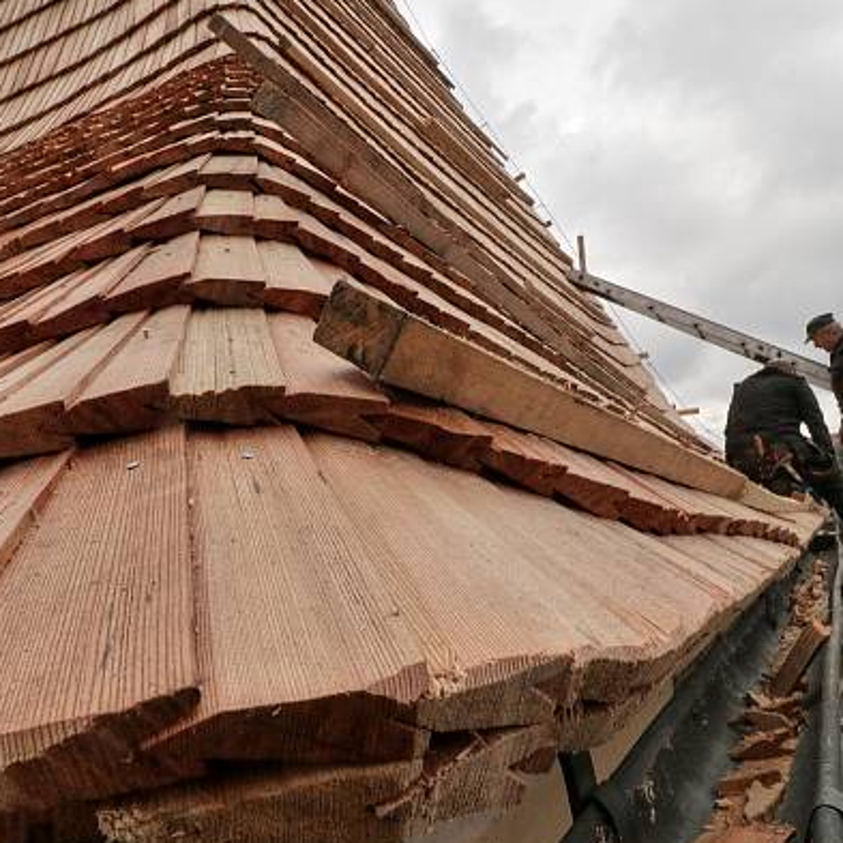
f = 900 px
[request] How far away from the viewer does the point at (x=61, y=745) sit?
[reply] Close to 1.66 metres.
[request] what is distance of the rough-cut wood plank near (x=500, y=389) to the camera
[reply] Approximately 2.52 metres.
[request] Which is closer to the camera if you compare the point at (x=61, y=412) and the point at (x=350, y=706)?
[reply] Pretty sure it's the point at (x=350, y=706).
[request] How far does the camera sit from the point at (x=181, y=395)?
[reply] It's 2.12 metres away.
